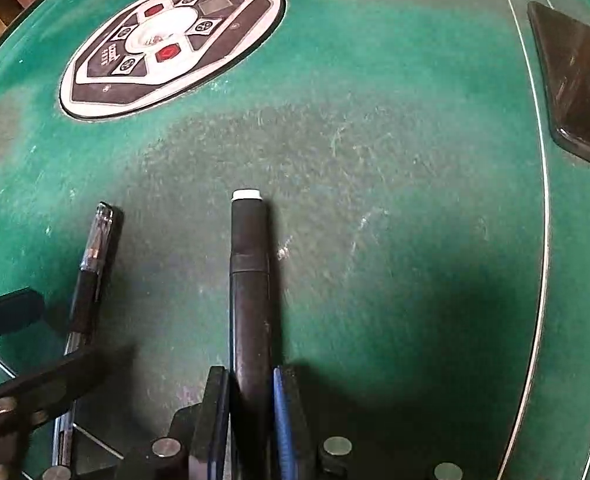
Camera-wise, the thick black marker near 247,286 or the green felt table near 401,151, which is closer? -> thick black marker
For this image, determine the depth of the surface at 213,189. Answer in meters. No need to be exact. Leave out the unit. -> 0.16
Camera-to-pen near 90,262 range? Answer in meters. No need to be exact. Leave out the unit. -> 0.15
the depth at the surface at 399,40? Answer in meters. No need to be exact. Leave out the unit. -> 0.19
What's the straight distance from the green felt table near 401,151 over to the thick black marker near 247,286? Answer in meters. No need to be exact. Leave out the unit. -> 0.09
how about the surface at 221,242, is it farther than 0.28m from the camera
Yes or no? -> no
Tell me the distance between the surface at 221,242 and the pen near 90,262. Answer in meters. No need to be exact. Leave out the unit. -> 0.06
